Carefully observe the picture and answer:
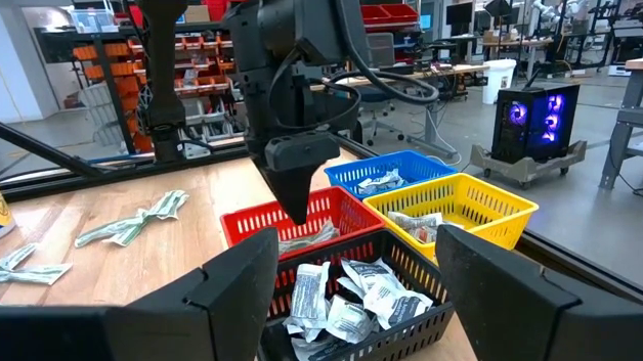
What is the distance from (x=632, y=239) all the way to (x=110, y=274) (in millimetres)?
2137

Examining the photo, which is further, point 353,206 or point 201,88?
point 201,88

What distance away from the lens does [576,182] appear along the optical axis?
220.7cm

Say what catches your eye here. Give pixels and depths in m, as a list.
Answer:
- black basket (404, 328): 0.235 m

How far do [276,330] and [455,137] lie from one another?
3.24m

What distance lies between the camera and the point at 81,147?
10.942ft

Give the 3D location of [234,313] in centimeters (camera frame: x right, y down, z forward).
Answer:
(-1.8, 2.8, 7.0)

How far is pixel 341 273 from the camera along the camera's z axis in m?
0.31

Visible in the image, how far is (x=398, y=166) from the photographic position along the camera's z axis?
52.1cm

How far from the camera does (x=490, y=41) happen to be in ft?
15.09

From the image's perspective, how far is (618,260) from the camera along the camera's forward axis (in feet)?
4.82

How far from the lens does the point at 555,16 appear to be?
442.0cm

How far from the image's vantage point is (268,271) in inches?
3.62

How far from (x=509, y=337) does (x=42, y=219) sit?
2.216 feet

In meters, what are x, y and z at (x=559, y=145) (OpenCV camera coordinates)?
(1.716, -0.250, 2.368)

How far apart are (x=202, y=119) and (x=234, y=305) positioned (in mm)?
2316

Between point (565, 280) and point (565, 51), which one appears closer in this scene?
point (565, 280)

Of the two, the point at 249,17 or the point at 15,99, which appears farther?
the point at 15,99
